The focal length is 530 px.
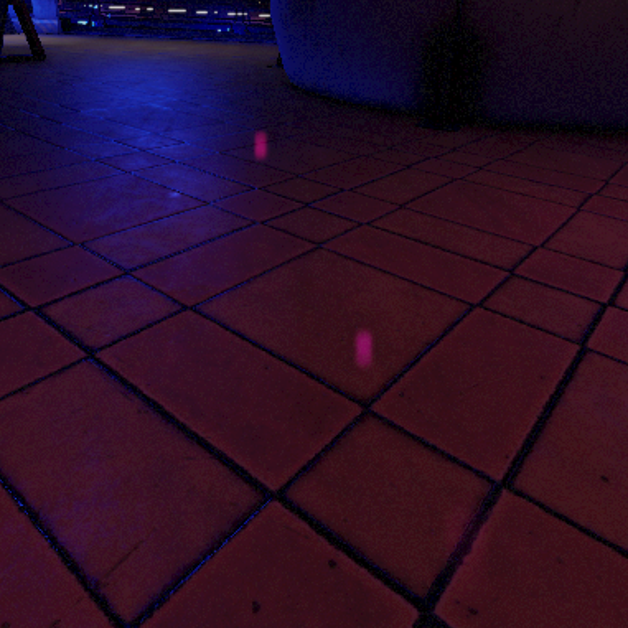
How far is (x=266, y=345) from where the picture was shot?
6.66 feet

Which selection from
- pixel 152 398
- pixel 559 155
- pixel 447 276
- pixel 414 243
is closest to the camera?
pixel 152 398

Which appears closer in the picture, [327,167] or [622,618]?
[622,618]

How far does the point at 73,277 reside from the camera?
7.77ft

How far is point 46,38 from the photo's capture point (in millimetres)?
13172

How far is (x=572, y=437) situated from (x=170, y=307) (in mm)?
1534

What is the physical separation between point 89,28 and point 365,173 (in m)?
19.2

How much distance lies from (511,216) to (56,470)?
2.92 meters

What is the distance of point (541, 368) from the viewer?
2015 millimetres

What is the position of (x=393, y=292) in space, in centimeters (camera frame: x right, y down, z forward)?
(36, -12, 243)

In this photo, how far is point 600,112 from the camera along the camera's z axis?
581 cm

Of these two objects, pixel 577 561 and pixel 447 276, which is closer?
pixel 577 561

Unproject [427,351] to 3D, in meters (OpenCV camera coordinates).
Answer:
(0.43, 0.13, 2.06)

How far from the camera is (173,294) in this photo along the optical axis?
2300mm

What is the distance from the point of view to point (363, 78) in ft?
20.9

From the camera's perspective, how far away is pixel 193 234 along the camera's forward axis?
9.32 ft

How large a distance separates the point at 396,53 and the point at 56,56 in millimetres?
7442

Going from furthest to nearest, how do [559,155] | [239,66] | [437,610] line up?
1. [239,66]
2. [559,155]
3. [437,610]

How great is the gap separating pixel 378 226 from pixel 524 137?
3.34 meters

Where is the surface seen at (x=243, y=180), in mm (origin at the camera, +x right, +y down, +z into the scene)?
(-513, -983, 3696)

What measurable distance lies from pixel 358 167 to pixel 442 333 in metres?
2.36

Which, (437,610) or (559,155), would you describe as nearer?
(437,610)

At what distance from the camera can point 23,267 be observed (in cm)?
242
